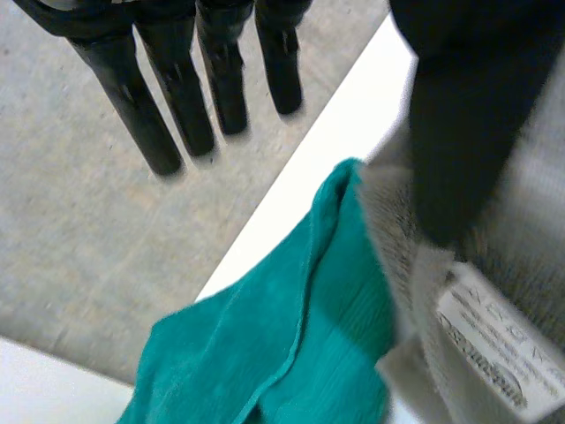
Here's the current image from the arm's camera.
What is the depth value of the point at (50, 218)? [centimetres]
Answer: 46.5
What's the as-the-crow-flies distance from the point at (310, 192) to the point at (50, 218)? [centimetres]
Answer: 35.3
What depth would a depth sensor at the camera report for the point at (161, 322)? [centimetres]
Answer: 36.7
